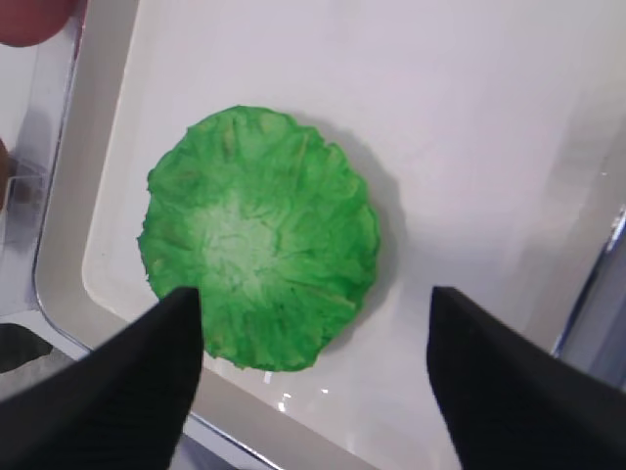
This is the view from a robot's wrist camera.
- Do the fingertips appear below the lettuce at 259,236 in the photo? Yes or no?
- Yes.
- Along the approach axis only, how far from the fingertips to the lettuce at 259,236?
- 0.082 metres.
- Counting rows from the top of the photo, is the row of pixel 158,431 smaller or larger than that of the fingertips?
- Larger.
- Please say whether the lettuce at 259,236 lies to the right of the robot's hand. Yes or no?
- no
